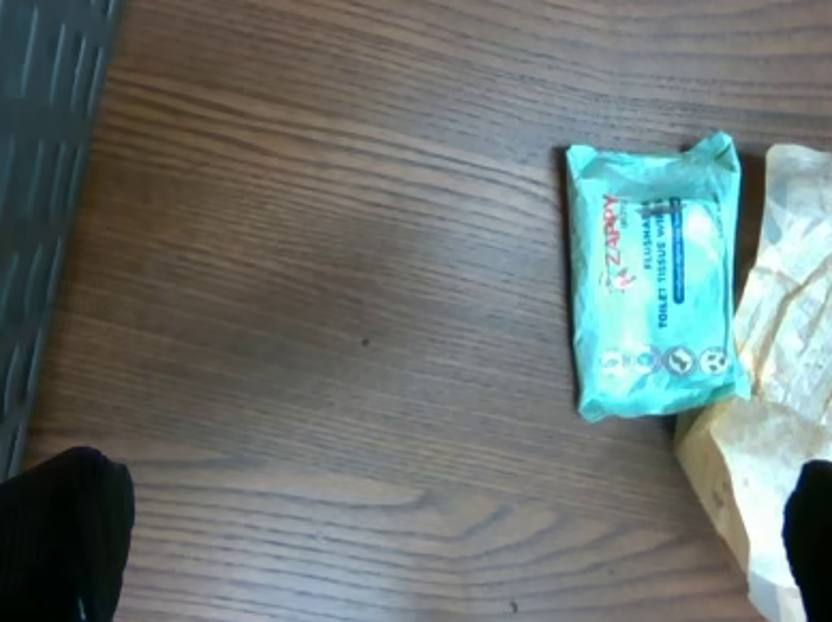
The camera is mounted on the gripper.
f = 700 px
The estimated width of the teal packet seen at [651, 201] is 70 millimeters.
